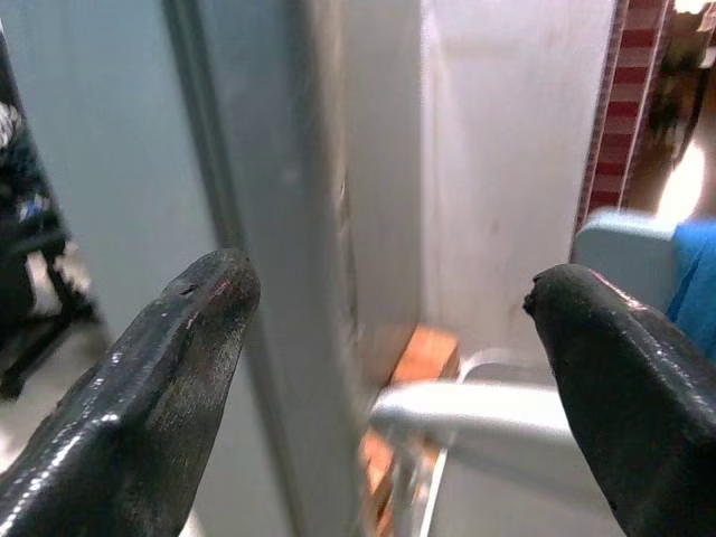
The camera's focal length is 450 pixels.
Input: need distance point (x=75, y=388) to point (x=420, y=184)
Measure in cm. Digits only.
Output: 97.0
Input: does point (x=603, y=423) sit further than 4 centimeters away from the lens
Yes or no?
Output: Yes.
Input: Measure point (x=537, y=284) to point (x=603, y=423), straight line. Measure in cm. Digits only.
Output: 3.4
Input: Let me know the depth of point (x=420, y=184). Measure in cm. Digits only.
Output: 99.4
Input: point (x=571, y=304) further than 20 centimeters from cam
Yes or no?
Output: No.
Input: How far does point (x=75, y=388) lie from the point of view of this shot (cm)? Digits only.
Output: 6.1
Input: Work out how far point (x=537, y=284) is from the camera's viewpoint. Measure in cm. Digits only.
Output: 10.0
